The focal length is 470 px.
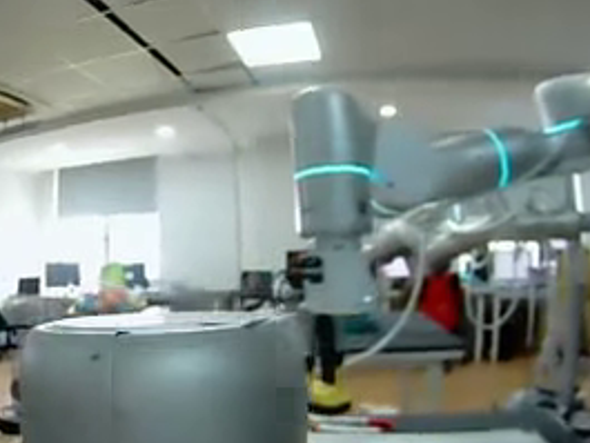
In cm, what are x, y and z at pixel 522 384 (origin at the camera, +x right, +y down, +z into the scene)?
(186.9, 119.9, 328.6)

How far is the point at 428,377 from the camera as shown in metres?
1.532

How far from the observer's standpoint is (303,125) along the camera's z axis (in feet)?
1.956

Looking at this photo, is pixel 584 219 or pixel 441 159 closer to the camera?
pixel 441 159

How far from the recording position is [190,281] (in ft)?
16.089

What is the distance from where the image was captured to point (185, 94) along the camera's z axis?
4128 mm

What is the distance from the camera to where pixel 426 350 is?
5.023 ft

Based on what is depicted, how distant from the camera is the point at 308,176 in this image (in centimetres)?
58.4

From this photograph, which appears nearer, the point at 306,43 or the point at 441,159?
the point at 441,159

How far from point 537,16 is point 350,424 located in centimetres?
324.5

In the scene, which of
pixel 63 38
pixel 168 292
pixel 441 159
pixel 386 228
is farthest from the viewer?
pixel 168 292

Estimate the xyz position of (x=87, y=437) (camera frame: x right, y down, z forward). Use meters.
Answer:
(-0.030, 0.033, 0.060)

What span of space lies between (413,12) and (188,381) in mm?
3320

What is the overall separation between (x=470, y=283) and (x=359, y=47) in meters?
2.519

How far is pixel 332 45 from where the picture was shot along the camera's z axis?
344.4cm

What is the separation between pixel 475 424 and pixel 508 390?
9.603 feet

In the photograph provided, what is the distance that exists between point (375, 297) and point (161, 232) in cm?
466.0

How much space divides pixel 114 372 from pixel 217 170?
505.0cm

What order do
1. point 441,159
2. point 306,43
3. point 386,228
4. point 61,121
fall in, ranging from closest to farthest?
point 441,159 → point 386,228 → point 306,43 → point 61,121

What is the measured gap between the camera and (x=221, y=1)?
2.705 m

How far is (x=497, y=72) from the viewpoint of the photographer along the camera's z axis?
150.62 inches

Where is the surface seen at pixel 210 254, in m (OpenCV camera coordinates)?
(-0.891, 0.353, 4.921)

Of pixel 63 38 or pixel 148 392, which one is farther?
pixel 63 38
